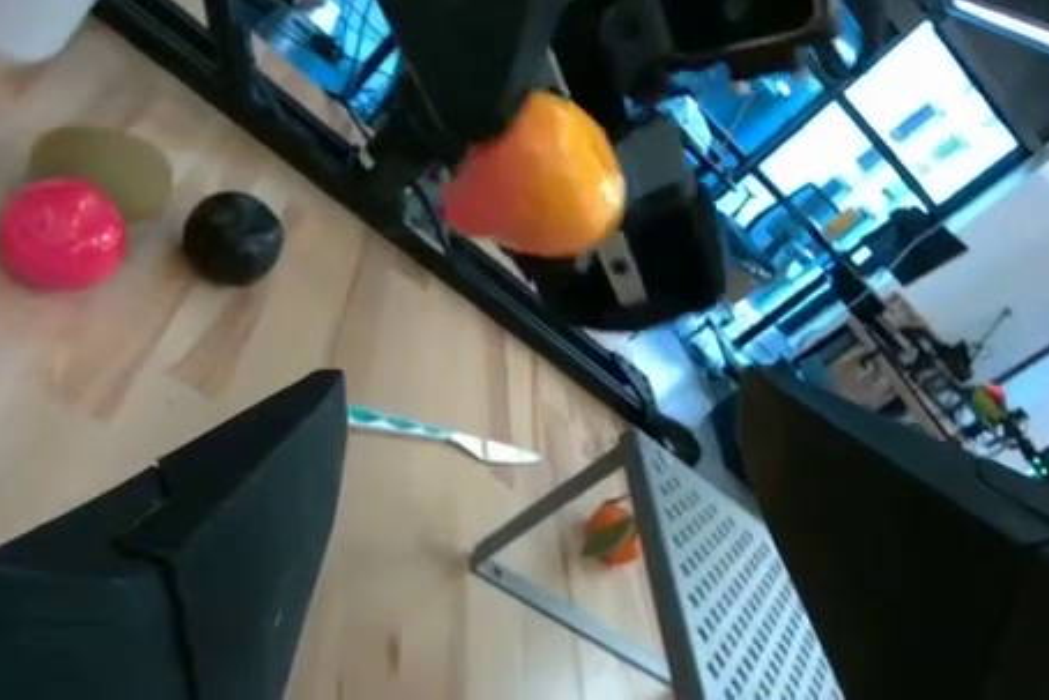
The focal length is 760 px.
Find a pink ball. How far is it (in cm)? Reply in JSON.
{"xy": [61, 227], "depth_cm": 34.9}
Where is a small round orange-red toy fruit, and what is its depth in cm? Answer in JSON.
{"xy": [611, 530], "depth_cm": 55.2}
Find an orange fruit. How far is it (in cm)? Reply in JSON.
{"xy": [532, 192], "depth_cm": 13.2}
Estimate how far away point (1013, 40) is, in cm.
412.2
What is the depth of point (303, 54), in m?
2.713
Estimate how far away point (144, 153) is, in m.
0.416
